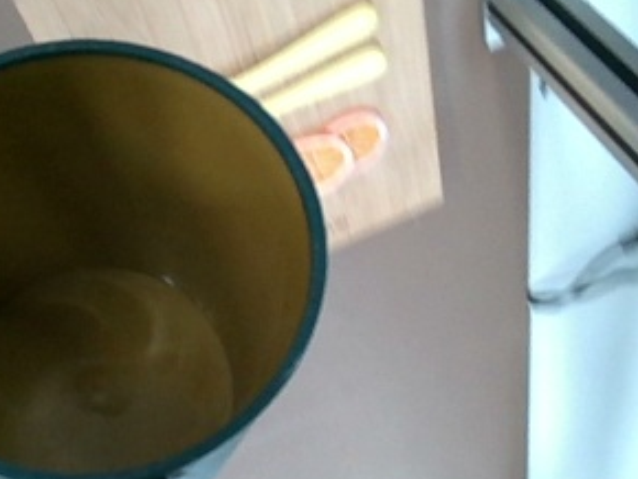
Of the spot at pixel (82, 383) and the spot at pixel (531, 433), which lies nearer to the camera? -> the spot at pixel (82, 383)
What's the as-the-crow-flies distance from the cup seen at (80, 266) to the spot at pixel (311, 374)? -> 723 mm
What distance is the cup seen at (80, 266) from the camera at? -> 184 mm
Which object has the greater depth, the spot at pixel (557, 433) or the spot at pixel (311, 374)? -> the spot at pixel (557, 433)
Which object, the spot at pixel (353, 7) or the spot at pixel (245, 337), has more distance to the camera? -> the spot at pixel (353, 7)
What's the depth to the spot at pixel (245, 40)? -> 549 mm
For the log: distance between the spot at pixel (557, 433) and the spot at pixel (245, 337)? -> 1176 mm
